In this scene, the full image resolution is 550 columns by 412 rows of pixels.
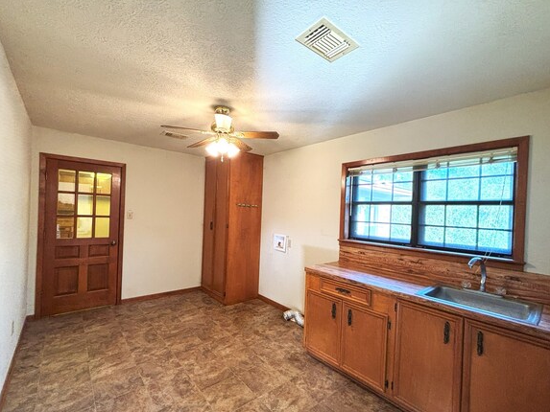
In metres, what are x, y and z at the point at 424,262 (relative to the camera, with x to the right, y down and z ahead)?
(1.38, 0.52, 2.33)

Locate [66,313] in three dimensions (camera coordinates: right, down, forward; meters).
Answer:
(-2.76, 1.44, 3.33)

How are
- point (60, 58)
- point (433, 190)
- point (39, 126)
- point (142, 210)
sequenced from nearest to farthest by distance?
point (60, 58) → point (433, 190) → point (39, 126) → point (142, 210)

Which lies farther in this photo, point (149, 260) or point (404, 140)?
point (149, 260)

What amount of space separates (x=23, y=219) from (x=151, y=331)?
1804 millimetres

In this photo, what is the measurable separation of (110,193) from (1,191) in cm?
205

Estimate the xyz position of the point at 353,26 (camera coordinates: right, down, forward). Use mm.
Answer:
(398, -906, 1311)

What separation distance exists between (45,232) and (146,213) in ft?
3.93

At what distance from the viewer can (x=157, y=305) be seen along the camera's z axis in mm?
3755

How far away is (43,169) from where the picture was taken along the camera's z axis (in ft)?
10.5

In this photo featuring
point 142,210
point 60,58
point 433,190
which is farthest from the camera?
point 142,210

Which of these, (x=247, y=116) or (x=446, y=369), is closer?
(x=446, y=369)

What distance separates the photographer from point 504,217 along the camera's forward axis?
2.04 metres

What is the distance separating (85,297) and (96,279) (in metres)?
0.26

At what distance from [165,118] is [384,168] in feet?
7.80

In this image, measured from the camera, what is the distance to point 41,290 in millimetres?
3191

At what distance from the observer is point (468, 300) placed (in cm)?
202

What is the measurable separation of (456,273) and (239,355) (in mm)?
2157

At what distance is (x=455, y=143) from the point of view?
7.43 feet

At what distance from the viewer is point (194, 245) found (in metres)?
4.49

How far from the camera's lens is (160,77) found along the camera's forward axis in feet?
6.11

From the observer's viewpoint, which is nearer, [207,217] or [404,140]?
[404,140]

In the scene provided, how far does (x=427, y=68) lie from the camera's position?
1.66m
